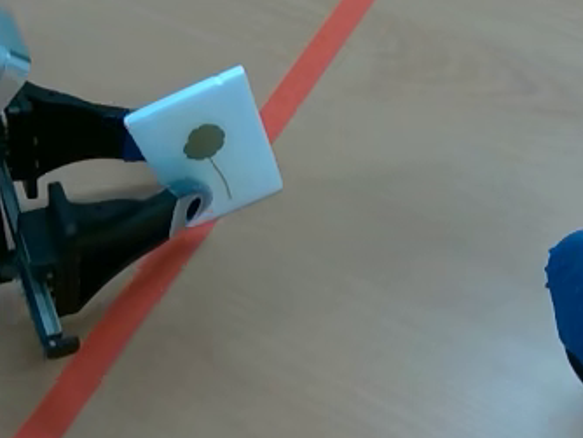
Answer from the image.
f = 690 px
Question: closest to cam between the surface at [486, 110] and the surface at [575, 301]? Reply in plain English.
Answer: It's the surface at [575, 301].

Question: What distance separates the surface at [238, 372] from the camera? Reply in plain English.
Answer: Depth: 0.328 meters.

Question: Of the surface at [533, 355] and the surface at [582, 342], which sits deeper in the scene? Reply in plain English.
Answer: The surface at [533, 355] is more distant.

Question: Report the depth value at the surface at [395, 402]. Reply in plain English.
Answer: The surface at [395, 402] sits about 0.311 meters away.

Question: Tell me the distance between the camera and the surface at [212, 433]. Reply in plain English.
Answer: It's 0.314 meters away.

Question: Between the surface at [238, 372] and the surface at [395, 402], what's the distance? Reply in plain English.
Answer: Roughly 0.076 meters in a straight line.

